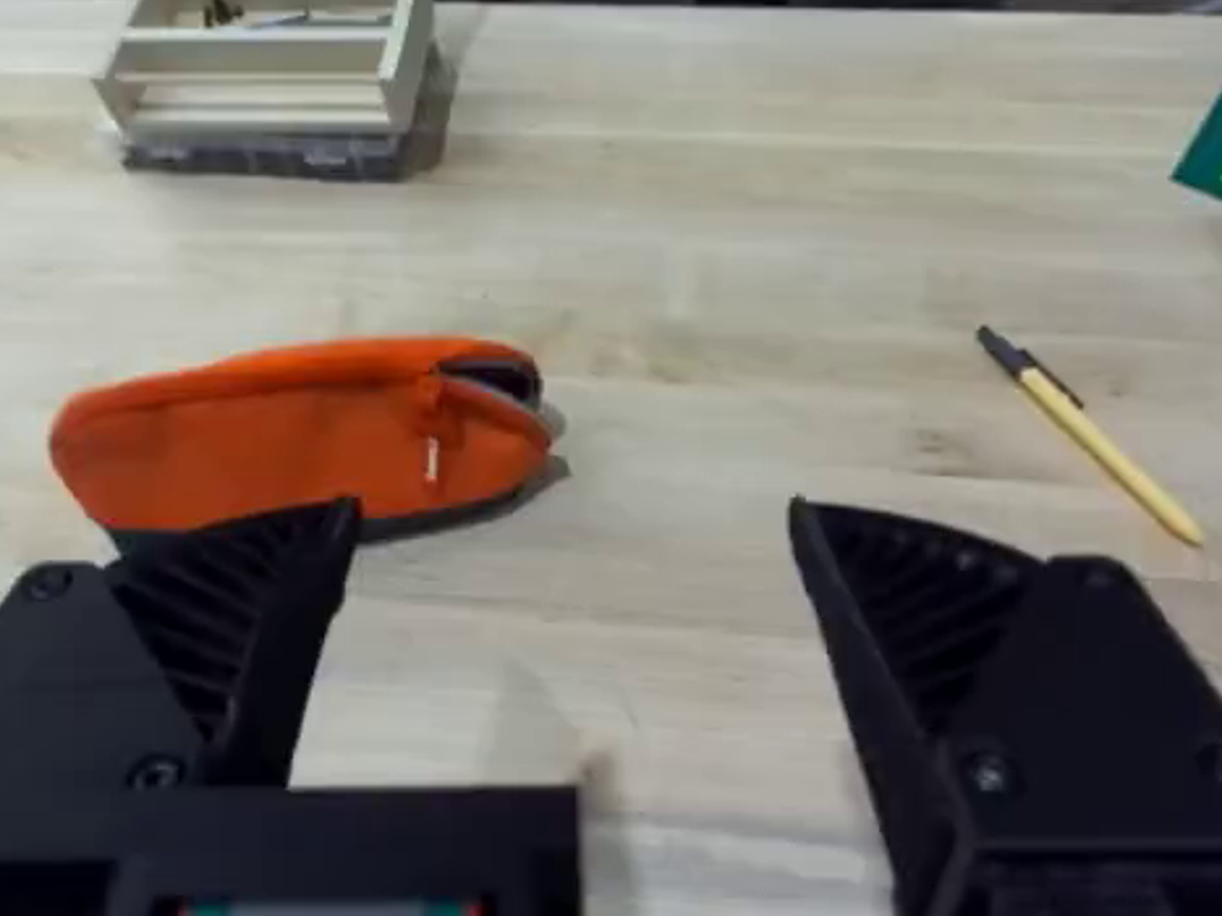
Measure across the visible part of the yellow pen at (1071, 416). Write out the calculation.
True span: about 14.6 cm
Endpoints: (983, 328), (1198, 543)
Span in the image = sqrt((1198 - 983)^2 + (543 - 328)^2) = 304 px
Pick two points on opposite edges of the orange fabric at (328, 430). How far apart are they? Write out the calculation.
True span: about 22.2 cm
Endpoints: (50, 447), (534, 419)
Span in the image = sqrt((534 - 50)^2 + (447 - 419)^2) = 485 px
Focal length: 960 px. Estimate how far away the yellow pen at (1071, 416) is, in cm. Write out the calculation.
Depth = focal length * true span / span in the image = 960 * 14.6 / 304 = 46.1 cm
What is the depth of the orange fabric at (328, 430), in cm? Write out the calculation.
Depth = focal length * true span / span in the image = 960 * 22.2 / 485 = 43.9 cm
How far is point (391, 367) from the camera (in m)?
0.427
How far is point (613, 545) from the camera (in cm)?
47.9
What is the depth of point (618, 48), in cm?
66.2
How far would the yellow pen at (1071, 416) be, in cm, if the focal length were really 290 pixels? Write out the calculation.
Depth = focal length * true span / span in the image = 290 * 14.6 / 304 = 13.9 cm
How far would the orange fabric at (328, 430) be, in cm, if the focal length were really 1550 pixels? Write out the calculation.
Depth = focal length * true span / span in the image = 1550 * 22.2 / 485 = 70.9 cm
